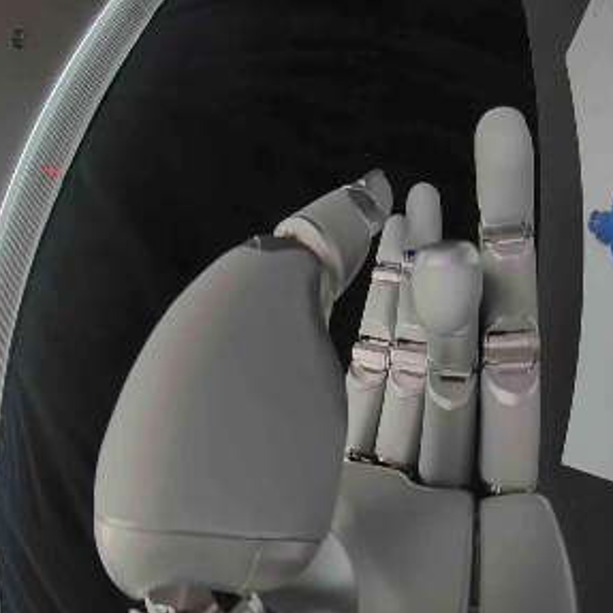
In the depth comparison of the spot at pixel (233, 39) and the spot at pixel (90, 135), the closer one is the spot at pixel (233, 39).
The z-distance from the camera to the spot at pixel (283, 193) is 65.4 centimeters.
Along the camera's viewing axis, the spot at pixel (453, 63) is 57.8 centimeters out.
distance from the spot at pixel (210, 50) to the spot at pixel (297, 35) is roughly 37.6 centimeters
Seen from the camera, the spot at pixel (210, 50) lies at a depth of 90.8 centimeters.
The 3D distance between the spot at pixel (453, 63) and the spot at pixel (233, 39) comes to 77.5 centimeters.
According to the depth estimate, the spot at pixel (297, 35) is 77.7 centimeters from the camera.
